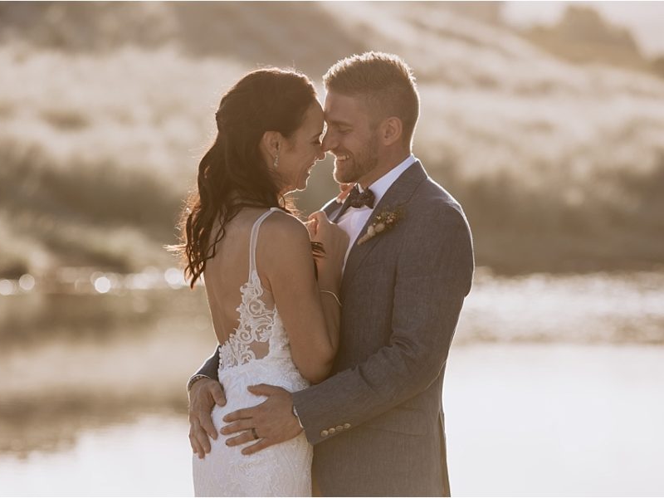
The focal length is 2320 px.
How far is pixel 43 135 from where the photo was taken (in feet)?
136

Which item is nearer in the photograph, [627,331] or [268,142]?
[268,142]

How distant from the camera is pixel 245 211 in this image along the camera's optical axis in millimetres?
7152

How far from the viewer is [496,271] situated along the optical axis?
35.5 metres

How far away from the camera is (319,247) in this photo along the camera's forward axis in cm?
724

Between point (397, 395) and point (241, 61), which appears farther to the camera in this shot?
point (241, 61)

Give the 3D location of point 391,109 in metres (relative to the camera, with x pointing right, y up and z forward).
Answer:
(0.19, 0.45, 7.55)

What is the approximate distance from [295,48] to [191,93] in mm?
20581

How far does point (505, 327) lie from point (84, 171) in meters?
15.3

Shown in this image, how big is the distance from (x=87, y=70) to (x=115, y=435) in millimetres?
40404

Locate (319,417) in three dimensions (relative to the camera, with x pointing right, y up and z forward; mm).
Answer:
(-36, -507, 6973)

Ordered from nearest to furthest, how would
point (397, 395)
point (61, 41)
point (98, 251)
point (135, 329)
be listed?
point (397, 395), point (135, 329), point (98, 251), point (61, 41)

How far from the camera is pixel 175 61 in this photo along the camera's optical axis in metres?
61.4

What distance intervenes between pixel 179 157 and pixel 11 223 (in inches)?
332

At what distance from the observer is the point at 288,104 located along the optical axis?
7224 millimetres

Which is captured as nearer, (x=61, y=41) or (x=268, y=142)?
(x=268, y=142)

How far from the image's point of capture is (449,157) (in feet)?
150

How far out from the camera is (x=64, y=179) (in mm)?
38503

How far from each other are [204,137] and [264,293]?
37.1 metres

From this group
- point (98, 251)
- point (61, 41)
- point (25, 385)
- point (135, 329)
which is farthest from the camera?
point (61, 41)

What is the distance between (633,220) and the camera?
4459cm

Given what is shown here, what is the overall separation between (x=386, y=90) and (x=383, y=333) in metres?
0.89

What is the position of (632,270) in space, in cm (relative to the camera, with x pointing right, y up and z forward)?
(479, -34, 3711)
